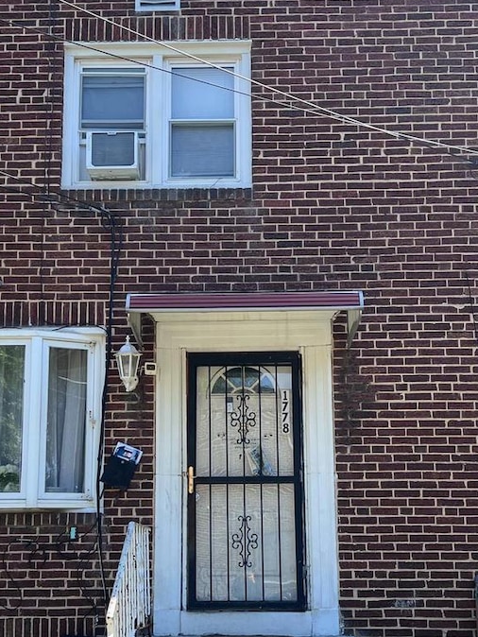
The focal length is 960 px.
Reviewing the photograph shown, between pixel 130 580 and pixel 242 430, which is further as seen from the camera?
pixel 242 430

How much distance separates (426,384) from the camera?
25.7ft

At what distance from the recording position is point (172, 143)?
8519 mm

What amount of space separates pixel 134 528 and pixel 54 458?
1.16 metres

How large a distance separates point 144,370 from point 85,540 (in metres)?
1.45

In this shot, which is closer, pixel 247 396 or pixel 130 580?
pixel 130 580

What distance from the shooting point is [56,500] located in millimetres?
7477

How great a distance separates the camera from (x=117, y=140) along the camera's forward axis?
836 centimetres

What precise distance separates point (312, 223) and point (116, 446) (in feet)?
8.14

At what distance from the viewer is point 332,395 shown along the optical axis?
308 inches

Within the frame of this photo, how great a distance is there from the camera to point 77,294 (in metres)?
7.96

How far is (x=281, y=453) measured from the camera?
25.8 ft

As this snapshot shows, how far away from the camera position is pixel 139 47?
8591mm

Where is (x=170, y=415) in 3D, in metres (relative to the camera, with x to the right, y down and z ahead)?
(-0.56, 0.79, 7.79)

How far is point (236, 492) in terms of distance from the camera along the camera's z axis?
25.5 feet

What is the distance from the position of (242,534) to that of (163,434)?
1034mm

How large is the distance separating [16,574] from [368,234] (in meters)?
3.99

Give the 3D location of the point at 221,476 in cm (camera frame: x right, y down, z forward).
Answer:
(-14, 130, 781)

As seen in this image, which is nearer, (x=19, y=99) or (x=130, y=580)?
(x=130, y=580)

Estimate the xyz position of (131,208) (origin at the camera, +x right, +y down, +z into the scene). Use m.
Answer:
(-0.91, -0.92, 8.18)

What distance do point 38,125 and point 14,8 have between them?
44.0 inches
